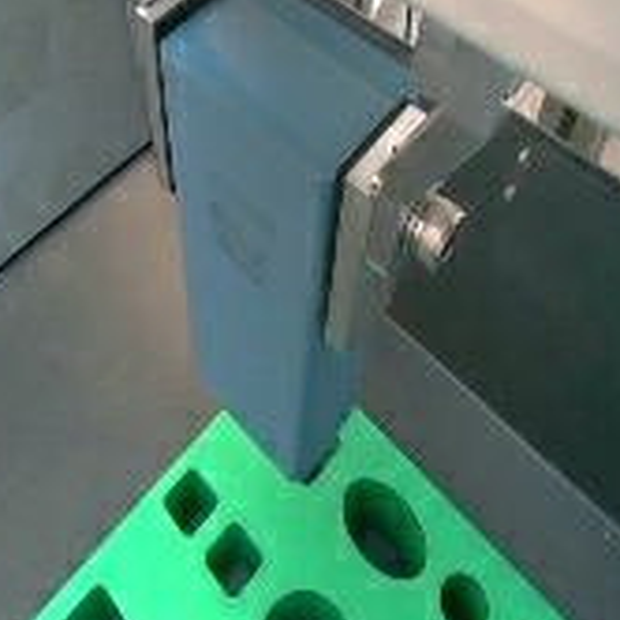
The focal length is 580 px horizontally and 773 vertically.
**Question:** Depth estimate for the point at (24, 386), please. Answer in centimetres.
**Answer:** 43.7 centimeters or so.

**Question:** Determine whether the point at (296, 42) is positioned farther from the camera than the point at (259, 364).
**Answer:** nope

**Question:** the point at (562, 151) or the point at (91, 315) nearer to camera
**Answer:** That would be the point at (562, 151).

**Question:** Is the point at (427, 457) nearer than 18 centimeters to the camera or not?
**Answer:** nope

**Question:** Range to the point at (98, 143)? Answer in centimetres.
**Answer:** 54.5 centimeters.

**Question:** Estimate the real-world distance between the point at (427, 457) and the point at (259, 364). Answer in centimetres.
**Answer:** Around 28.4 centimeters.

